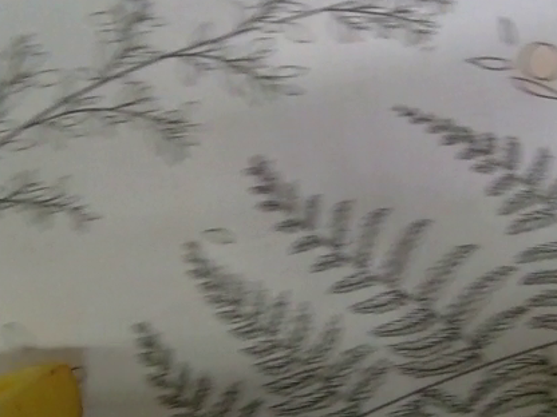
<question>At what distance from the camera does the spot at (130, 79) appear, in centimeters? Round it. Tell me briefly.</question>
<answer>The distance between the lens and the spot at (130, 79) is 10 cm.</answer>
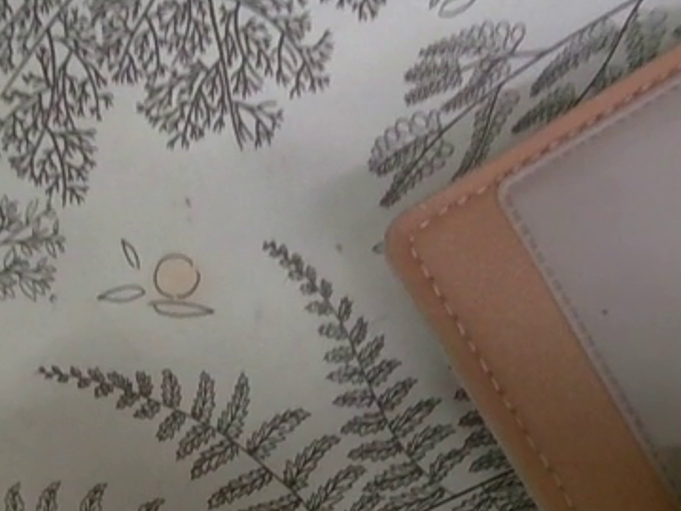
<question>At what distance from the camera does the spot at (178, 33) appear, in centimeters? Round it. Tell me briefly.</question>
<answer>The distance between the lens and the spot at (178, 33) is 12 cm.</answer>
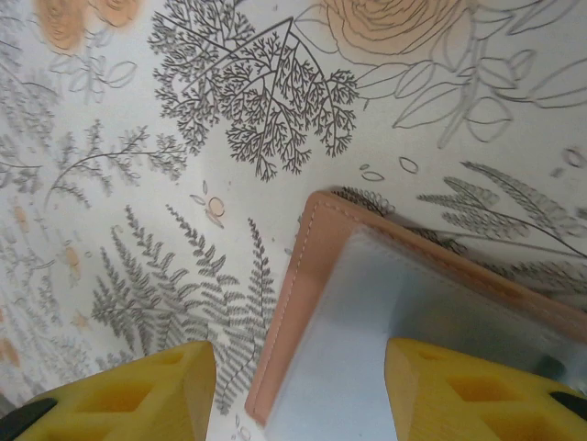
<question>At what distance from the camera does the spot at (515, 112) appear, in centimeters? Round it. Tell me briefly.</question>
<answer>The distance between the lens and the spot at (515, 112) is 8 cm.</answer>
